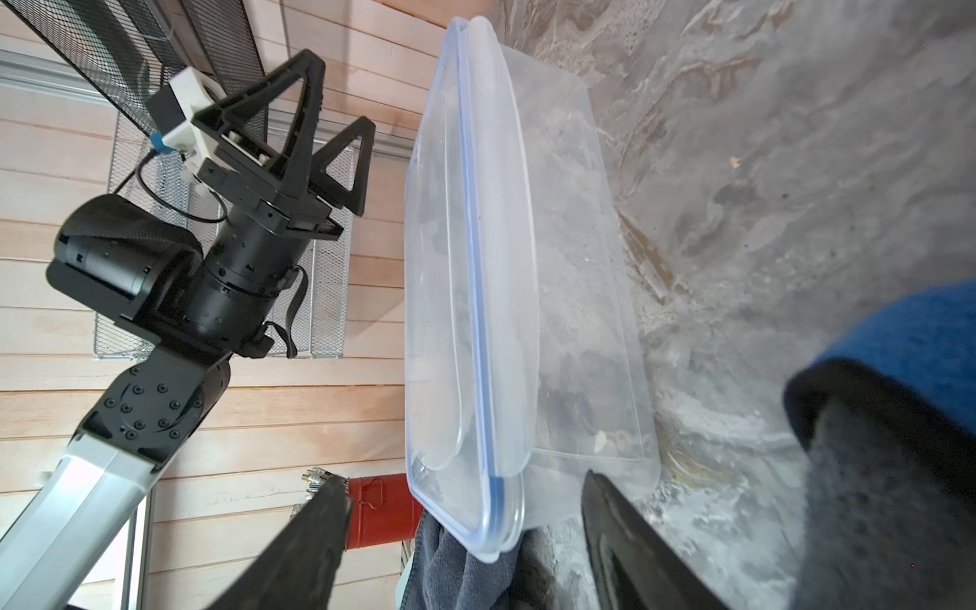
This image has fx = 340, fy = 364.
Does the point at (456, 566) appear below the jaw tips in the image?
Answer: Yes.
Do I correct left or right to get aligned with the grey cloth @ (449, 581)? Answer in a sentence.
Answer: The grey cloth @ (449, 581) is positioned to the gripper's left.
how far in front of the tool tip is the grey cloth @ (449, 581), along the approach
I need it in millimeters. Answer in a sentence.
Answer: To be level with the grey cloth @ (449, 581), the gripper must still advance 67 mm.
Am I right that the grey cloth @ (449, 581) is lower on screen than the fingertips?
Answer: Yes.
